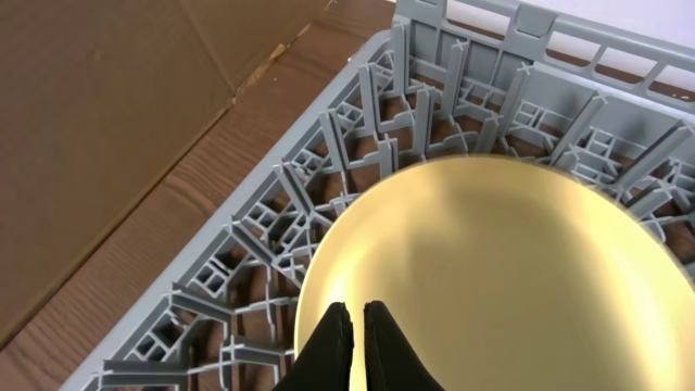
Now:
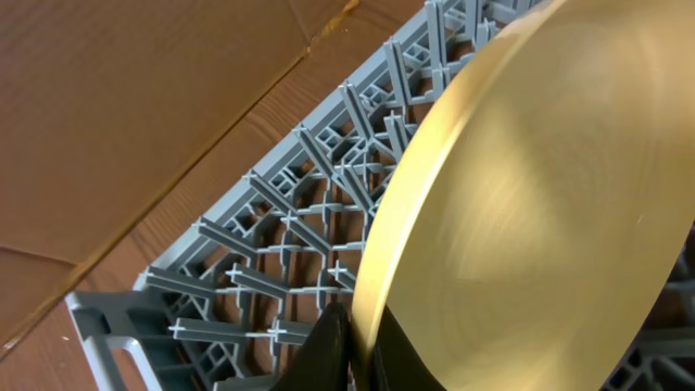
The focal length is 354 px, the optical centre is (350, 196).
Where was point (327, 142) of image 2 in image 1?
[260, 221]
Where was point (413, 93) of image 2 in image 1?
[350, 157]
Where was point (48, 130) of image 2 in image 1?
out of view
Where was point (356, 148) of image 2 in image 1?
[296, 225]
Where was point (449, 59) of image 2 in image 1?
[382, 118]
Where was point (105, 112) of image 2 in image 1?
out of view
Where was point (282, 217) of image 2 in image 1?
[215, 321]
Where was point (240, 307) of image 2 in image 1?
out of view
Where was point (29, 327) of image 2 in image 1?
out of view
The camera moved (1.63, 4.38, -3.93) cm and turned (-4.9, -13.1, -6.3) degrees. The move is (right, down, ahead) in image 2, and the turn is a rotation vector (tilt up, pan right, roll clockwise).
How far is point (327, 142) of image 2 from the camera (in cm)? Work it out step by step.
In image 1: (260, 221)
Lens distortion: small
With the camera's turn undone = (260, 221) rotated by (4.9, 13.1, 6.3) degrees = (342, 185)
Disparity in y = 185 - 142 = 43 px
Pixels from centre = 185 - 196 = -11 px
Depth = (focal length * move down - pixels from centre * move ahead) / disparity = (354 * 4.38 - (-11) * (-3.93)) / 43 = (1550.52 - 43.23) / 43 = 1507.29 / 43 = 35.1 cm
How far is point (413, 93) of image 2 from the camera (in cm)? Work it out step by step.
In image 1: (350, 157)
Lens distortion: small
With the camera's turn undone = (350, 157) rotated by (4.9, 13.1, 6.3) degrees = (439, 129)
Disparity in y = 129 - 93 = 36 px
Pixels from centre = 129 - 196 = -67 px
Depth = (focal length * move down - pixels from centre * move ahead) / disparity = (354 * 4.38 - (-67) * (-3.93)) / 36 = (1550.52 - 263.31) / 36 = 1287.21 / 36 = 35.8 cm
